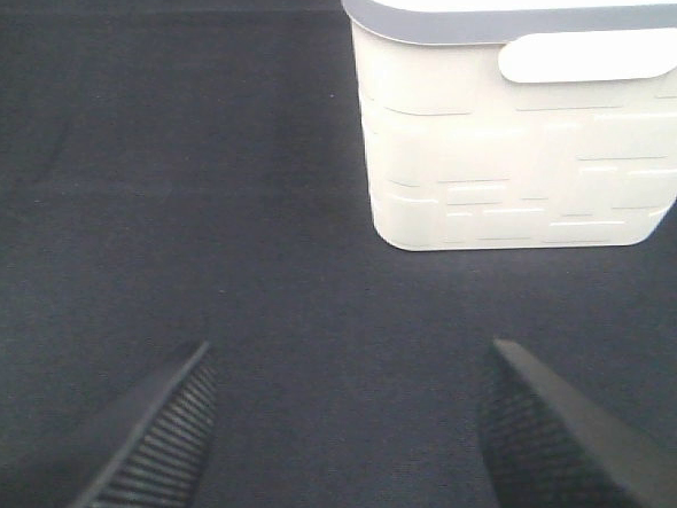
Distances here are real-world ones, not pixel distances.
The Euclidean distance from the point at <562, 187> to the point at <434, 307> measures 0.110 meters.
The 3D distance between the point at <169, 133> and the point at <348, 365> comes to 0.266 meters.
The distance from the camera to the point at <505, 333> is 0.366 meters.
